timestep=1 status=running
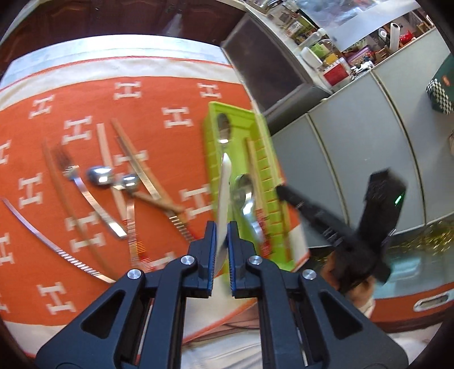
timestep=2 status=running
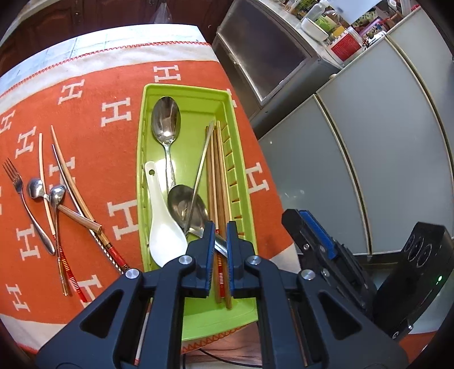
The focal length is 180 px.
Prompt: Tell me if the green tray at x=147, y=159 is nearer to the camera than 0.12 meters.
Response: No.

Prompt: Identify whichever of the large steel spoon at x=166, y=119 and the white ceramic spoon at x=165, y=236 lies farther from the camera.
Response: The large steel spoon.

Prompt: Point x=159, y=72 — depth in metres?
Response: 0.249 meters.

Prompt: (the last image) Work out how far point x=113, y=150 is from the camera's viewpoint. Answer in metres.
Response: 0.189 meters.

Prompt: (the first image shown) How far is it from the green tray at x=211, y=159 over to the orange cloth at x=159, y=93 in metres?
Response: 0.162 meters.

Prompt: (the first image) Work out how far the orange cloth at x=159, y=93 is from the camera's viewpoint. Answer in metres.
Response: 0.280 meters.

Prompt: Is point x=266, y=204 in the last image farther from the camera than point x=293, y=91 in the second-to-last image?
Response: No.

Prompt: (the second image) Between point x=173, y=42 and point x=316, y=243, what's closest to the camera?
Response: Point x=316, y=243.

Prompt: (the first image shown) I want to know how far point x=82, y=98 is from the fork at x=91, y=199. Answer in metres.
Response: 0.177 meters.

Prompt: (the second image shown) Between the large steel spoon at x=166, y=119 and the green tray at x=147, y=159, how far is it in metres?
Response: 0.055 meters.

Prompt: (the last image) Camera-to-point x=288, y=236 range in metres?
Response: 0.250 meters.

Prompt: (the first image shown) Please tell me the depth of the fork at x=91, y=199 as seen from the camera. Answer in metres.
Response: 0.179 meters.

